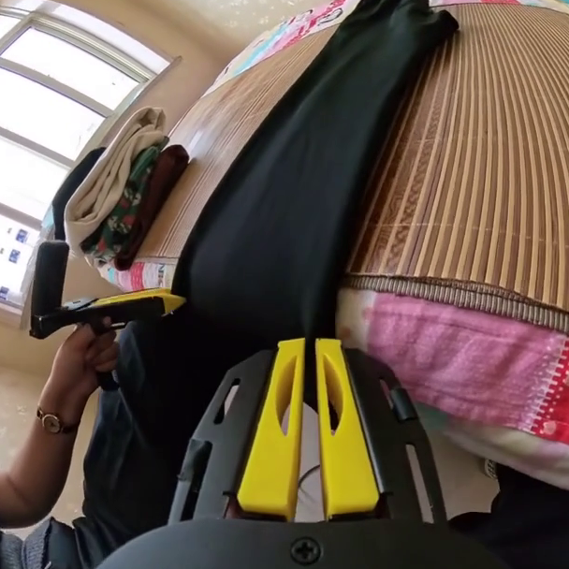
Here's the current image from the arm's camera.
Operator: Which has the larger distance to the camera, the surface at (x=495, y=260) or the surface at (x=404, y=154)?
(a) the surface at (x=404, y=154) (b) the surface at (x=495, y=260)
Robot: (a)
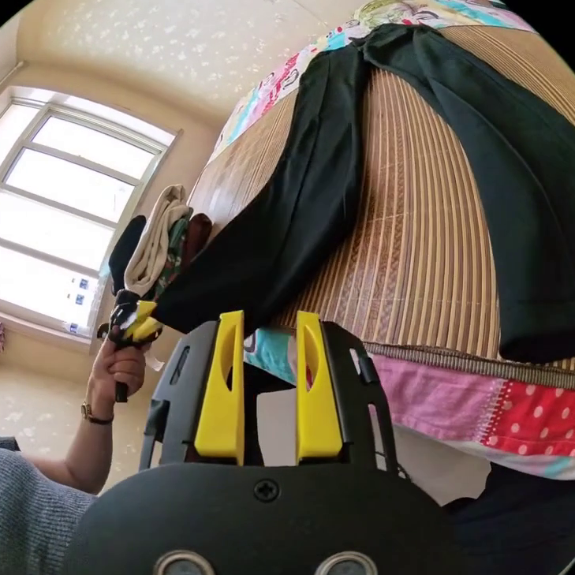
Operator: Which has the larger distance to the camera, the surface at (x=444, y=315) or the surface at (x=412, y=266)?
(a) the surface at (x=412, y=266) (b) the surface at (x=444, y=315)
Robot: (a)
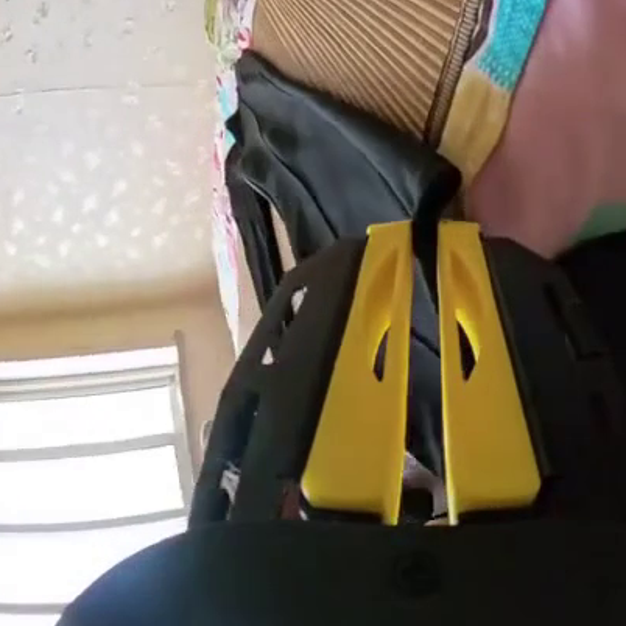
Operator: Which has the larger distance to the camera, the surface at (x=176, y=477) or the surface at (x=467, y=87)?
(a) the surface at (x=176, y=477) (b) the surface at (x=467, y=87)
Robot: (a)
